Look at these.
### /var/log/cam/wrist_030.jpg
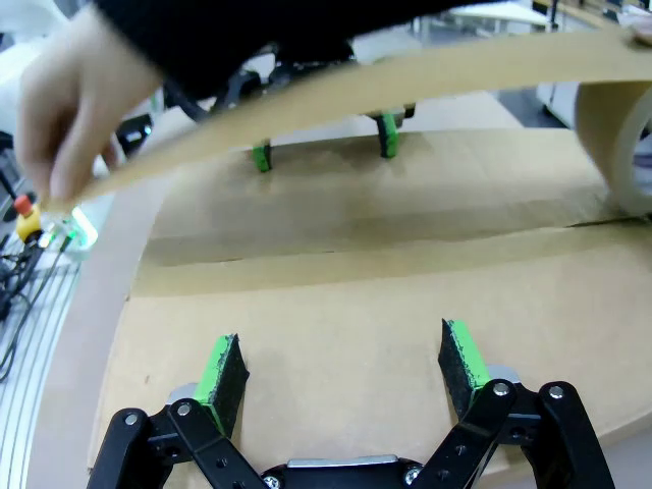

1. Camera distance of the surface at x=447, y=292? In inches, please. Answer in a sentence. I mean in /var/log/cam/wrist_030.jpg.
From where the picture was taken, the surface at x=447, y=292 is about 7 inches away.
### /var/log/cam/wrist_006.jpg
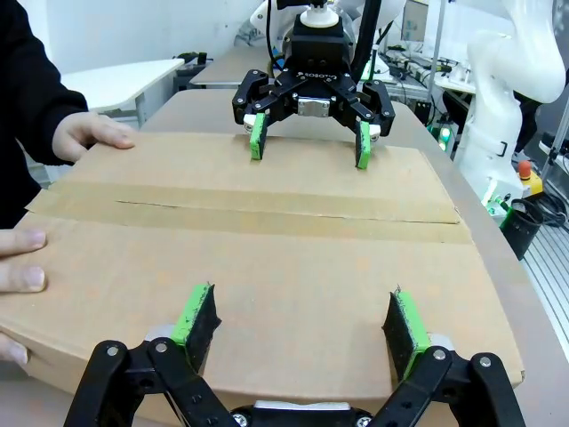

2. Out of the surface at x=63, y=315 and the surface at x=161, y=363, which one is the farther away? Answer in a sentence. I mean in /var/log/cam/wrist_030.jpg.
Depth comparison of the surface at x=63, y=315 and the surface at x=161, y=363: the farther is the surface at x=63, y=315.
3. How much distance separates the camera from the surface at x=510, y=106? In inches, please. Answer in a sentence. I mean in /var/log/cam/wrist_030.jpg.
The surface at x=510, y=106 has a depth from the camera of 91 inches.
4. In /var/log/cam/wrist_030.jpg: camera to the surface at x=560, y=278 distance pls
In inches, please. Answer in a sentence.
Judging by eye, the surface at x=560, y=278 is 6 inches from the camera.
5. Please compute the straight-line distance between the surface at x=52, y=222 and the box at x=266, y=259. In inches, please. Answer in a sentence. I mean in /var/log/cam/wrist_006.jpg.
The segment joining the surface at x=52, y=222 and the box at x=266, y=259 has a length of 6 inches.
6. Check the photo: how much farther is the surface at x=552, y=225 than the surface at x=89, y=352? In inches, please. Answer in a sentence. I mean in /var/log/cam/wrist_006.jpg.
The depth offset of the surface at x=552, y=225 relative to the surface at x=89, y=352 is 20 inches.
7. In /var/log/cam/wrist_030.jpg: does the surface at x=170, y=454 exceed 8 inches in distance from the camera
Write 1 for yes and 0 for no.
0
